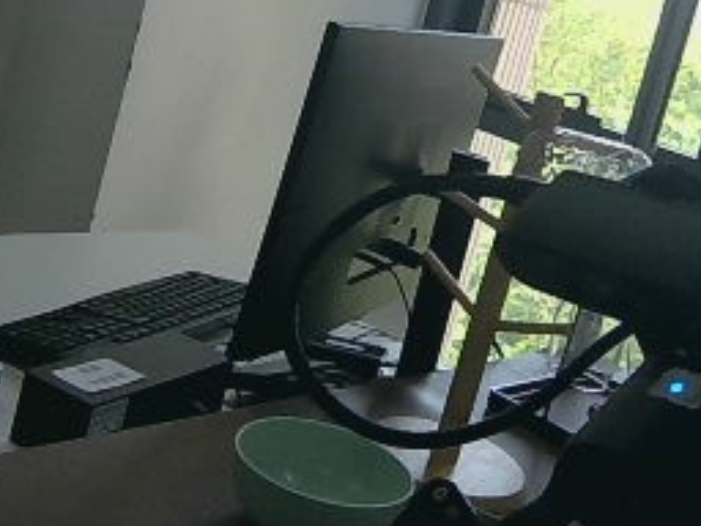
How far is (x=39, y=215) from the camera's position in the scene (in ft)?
8.91

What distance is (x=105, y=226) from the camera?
2662mm

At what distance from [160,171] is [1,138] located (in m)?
0.35

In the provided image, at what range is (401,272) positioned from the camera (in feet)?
4.66

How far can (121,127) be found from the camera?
8.530 feet

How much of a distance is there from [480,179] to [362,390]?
33.73 inches

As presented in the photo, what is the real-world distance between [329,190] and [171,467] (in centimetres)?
31.3

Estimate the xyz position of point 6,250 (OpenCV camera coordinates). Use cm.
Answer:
(-44.7, -1.8, 169.7)

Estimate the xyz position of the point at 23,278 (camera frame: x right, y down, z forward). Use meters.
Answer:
(-0.405, 0.017, 1.616)

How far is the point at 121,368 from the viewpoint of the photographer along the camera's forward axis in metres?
1.25

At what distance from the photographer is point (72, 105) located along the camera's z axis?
2636mm

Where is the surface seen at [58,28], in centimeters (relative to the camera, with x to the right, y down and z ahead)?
(-60.2, -48.5, 263.5)

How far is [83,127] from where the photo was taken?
103.48 inches

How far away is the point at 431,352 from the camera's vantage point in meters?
1.37

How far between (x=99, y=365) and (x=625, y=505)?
946 millimetres

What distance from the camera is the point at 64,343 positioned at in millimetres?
1376

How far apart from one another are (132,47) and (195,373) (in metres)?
1.39

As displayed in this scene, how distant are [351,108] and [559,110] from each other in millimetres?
209
